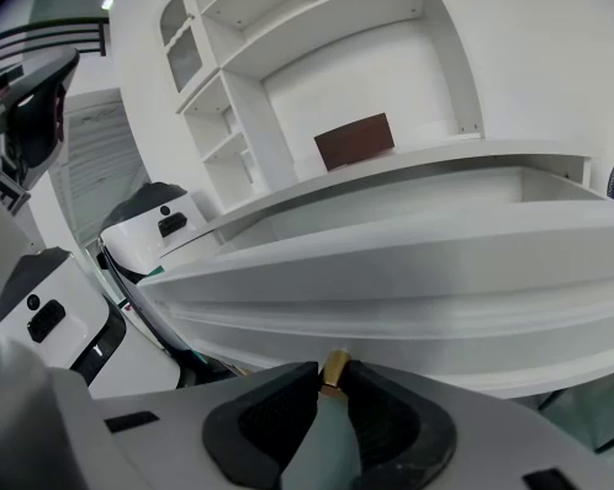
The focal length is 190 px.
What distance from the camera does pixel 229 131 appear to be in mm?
867

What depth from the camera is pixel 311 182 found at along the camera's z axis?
216 millimetres

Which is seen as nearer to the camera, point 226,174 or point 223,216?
point 223,216

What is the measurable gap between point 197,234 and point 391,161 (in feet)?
1.210

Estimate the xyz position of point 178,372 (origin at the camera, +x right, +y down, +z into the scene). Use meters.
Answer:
(-0.637, 0.574, 0.683)

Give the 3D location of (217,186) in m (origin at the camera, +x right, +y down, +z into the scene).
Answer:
(-0.387, -0.257, 0.778)

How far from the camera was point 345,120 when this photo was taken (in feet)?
2.167

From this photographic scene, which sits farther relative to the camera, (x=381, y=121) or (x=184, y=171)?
(x=184, y=171)

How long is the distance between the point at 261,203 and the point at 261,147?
0.512 m

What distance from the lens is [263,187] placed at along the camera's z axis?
0.947 metres

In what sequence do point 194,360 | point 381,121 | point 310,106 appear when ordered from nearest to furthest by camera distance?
1. point 381,121
2. point 310,106
3. point 194,360

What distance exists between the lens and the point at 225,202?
801 millimetres

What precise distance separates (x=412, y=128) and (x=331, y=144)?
14.75 inches

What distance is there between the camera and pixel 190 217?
955mm

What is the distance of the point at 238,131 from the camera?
0.603 m

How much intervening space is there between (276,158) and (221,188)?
27.8cm

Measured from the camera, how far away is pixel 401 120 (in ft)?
1.882

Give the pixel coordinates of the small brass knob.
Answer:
(333, 372)
